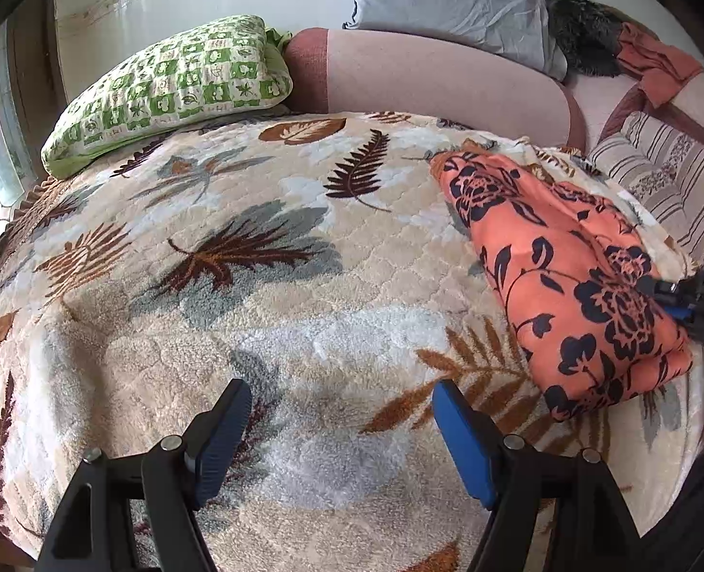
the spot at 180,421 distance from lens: 5 in
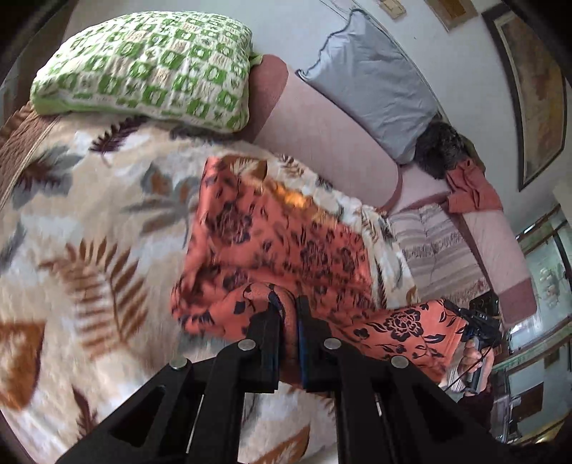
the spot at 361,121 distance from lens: 27 in
